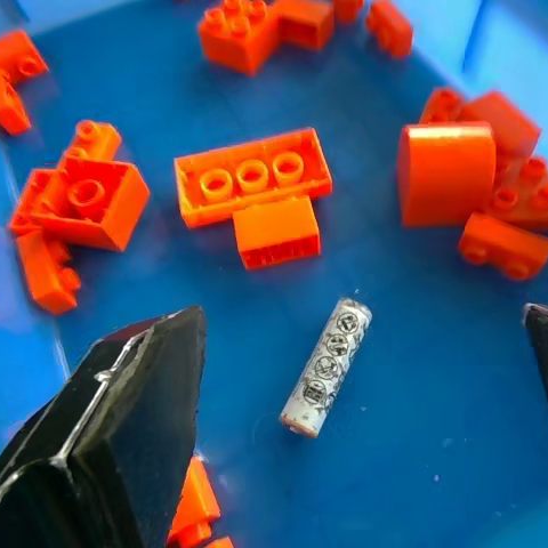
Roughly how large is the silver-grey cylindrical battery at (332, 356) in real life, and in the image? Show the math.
Real size ~ 4.9 cm
Endpoints: (295, 432), (360, 302)
Apparent size = sqrt((360 - 295)**2 + (432 - 302)**2) = 145 px
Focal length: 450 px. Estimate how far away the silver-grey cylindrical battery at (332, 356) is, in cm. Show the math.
Depth = focal length * real size / apparent size = 450 * 4.9 / 145 = 15.2 cm
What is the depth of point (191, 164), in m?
0.189
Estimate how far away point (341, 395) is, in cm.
15.3
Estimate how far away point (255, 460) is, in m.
0.144
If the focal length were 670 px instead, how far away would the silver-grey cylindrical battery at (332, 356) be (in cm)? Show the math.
Depth = focal length * real size / apparent size = 670 * 4.9 / 145 = 22.6 cm
